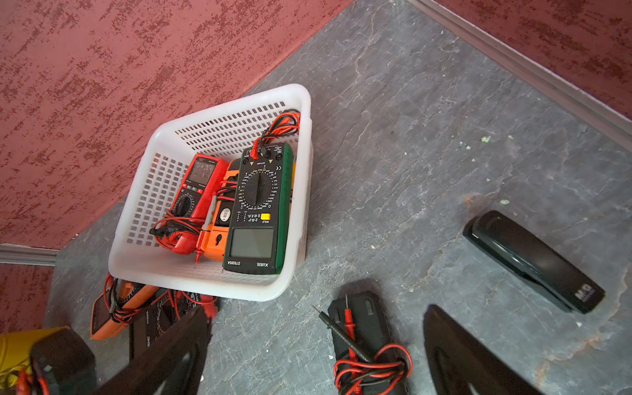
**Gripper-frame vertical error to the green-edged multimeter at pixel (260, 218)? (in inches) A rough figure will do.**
Down 3 in.

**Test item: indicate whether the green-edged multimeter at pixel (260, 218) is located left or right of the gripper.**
Left.

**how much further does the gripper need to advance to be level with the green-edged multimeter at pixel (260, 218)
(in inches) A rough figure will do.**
7 in.

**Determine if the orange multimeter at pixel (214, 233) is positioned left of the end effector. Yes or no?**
Yes.

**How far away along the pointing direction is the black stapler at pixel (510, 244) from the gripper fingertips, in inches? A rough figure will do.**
4 in.

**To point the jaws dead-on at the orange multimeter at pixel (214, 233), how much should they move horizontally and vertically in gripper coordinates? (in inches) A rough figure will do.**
Left 6 in, then down 5 in.

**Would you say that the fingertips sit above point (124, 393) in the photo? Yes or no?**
Yes.

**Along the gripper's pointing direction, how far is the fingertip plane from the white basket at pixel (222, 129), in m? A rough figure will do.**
0.34 m.

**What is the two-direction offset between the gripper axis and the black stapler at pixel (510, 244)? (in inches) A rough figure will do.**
Right 7 in, then down 2 in.

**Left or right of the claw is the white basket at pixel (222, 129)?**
Left.

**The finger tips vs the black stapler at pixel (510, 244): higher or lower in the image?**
Lower.

